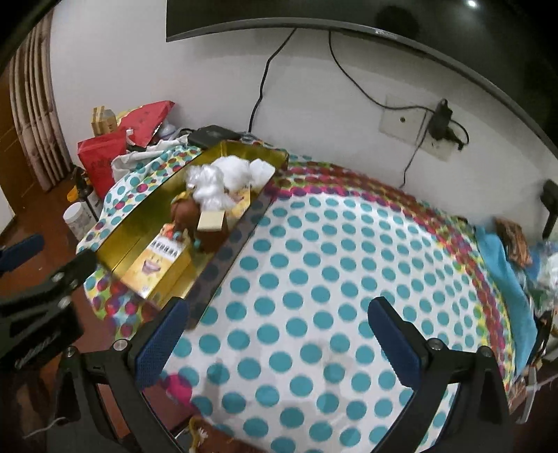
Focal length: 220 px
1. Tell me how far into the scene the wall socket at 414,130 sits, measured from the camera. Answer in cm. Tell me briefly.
Looks like 33.3 centimetres.
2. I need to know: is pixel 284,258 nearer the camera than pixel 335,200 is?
Yep.
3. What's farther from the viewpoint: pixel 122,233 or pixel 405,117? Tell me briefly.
I'd go with pixel 405,117.
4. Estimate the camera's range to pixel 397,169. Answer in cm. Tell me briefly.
Depth: 41.4 centimetres.
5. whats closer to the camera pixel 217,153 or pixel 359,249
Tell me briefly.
It looks like pixel 359,249 is nearer.
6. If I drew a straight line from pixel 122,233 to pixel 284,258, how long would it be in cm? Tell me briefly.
I'd say 23.1 centimetres.
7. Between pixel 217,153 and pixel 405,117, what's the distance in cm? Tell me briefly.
Somewhere around 39.3 centimetres.
